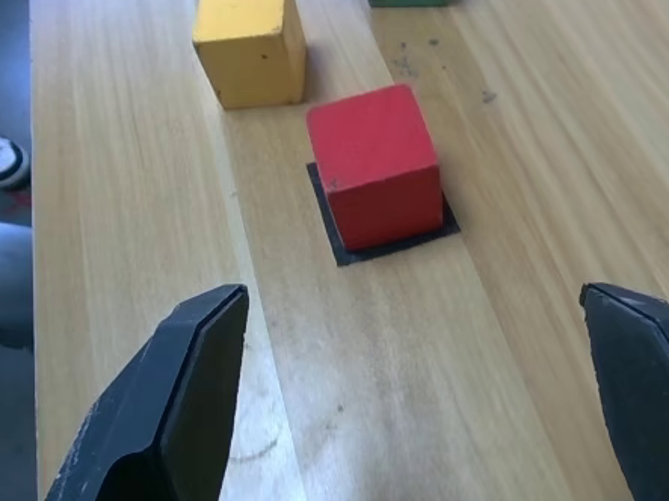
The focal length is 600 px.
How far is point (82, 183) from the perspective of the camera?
0.277 m

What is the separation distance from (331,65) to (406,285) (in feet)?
0.414

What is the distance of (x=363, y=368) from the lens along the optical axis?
0.211 m

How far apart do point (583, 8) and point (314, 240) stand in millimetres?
173

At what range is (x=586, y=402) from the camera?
191 millimetres

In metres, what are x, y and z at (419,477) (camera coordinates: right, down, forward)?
(0.027, 0.074, 0.188)

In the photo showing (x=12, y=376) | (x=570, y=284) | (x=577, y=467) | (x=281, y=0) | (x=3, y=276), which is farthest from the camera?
(x=12, y=376)

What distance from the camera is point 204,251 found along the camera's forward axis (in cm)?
24.8

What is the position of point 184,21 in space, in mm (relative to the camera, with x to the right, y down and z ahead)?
(-79, -121, 323)

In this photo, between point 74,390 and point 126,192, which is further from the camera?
point 126,192

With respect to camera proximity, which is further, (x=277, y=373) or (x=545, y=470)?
(x=277, y=373)

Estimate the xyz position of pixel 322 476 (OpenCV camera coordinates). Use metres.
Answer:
(-0.004, 0.075, 0.194)

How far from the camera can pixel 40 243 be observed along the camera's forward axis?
26.3 cm

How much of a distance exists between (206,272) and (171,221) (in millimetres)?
32

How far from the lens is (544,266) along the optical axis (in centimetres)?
21.9

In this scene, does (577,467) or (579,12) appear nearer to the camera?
(577,467)

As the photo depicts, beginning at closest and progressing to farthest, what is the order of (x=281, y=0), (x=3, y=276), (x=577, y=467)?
1. (x=577, y=467)
2. (x=281, y=0)
3. (x=3, y=276)

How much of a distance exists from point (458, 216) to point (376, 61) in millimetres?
97

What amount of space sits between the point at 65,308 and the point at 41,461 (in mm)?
61

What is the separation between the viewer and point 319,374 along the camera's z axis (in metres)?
0.212

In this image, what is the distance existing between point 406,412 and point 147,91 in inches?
8.08

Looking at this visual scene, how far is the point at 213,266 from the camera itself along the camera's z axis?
24.4 cm

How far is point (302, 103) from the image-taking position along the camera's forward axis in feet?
0.927
